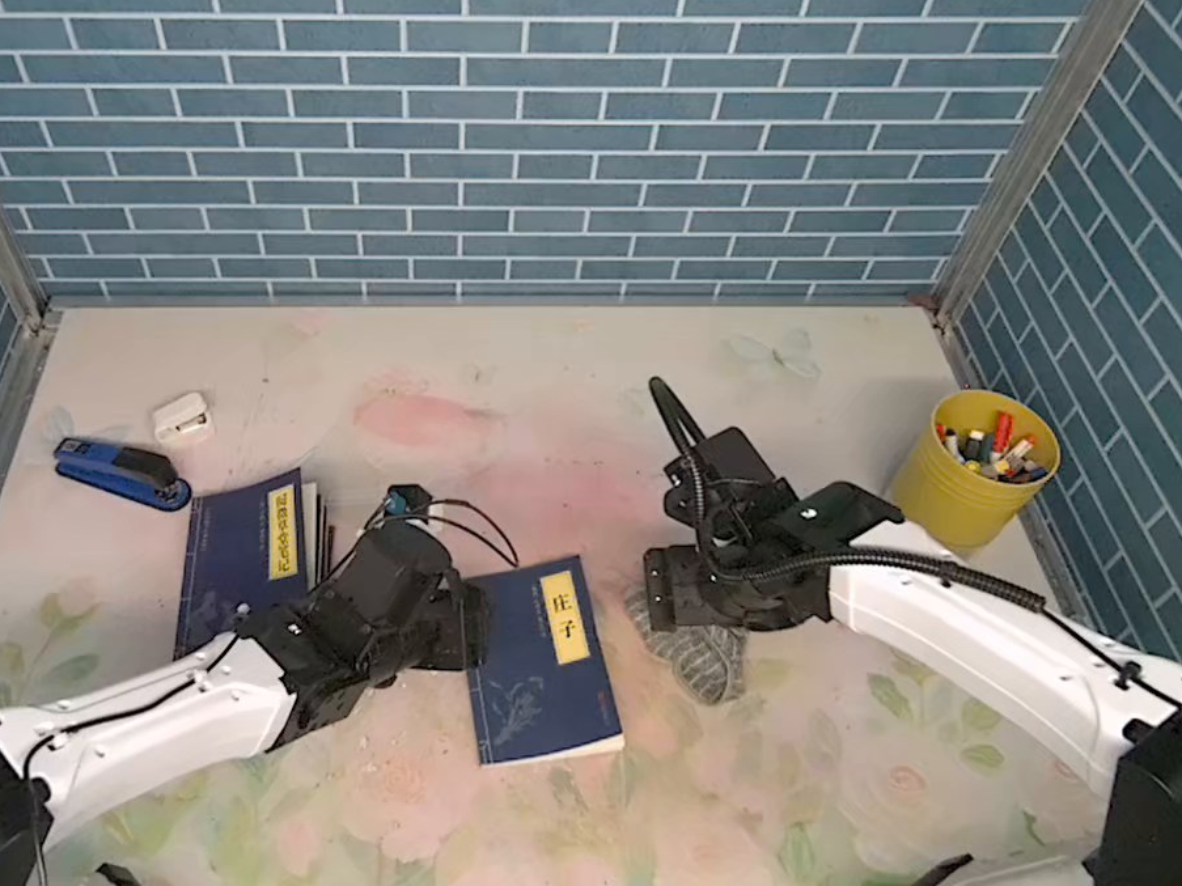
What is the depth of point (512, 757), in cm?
85.5
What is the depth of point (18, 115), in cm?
105.9
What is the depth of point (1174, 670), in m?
0.472
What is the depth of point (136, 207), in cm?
115.8
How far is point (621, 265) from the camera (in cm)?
123.2
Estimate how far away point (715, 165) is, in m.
1.112
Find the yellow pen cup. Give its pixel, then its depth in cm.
(939, 496), 91.6 cm
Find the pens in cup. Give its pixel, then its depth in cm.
(995, 454), 95.9 cm
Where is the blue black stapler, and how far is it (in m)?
(145, 475), 1.020 m
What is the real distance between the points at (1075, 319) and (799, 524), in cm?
63.0
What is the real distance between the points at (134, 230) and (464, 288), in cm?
41.9
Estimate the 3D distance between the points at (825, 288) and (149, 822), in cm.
100.3
